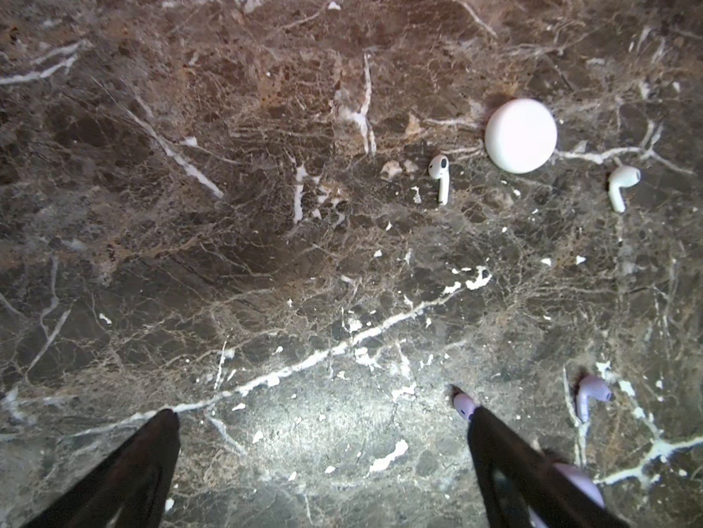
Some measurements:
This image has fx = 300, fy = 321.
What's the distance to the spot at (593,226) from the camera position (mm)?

256

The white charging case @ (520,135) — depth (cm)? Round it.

22

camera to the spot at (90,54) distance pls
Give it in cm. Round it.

18

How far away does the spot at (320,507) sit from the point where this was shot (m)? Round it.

0.21

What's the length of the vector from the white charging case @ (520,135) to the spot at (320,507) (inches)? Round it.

11

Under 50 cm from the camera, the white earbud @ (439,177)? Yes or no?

yes

